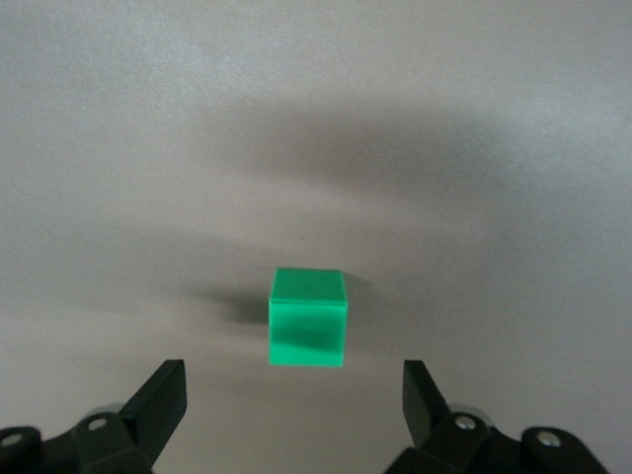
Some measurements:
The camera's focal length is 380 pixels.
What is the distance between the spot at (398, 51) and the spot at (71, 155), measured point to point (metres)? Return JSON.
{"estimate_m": 0.153}
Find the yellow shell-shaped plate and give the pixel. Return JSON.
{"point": null}
